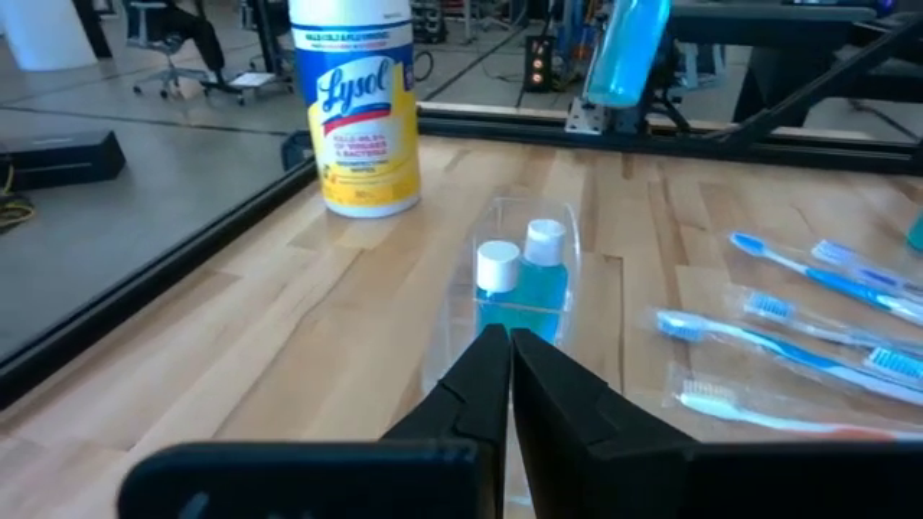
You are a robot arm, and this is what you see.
If they were exactly equal in size, which would fill more of the frame: the small blue bottle at (542, 271) or the blue tube at (626, 55)?
A) the blue tube
B) the small blue bottle
=> B
Pulling the blue tube at (626, 55) toward the side edge of the photo it's closest to: left or right?
A) left
B) right
=> B
If the two were slid sideways, each keeping its distance from the camera, until they overlapped in the picture, which of the blue tube at (626, 55) or the small blue bottle at (542, 271) would be partly hidden?
A) the small blue bottle
B) the blue tube
=> B
From the viewpoint of someone looking back toward the camera, is the blue tube at (626, 55) on their right or left?
A) left
B) right
=> A
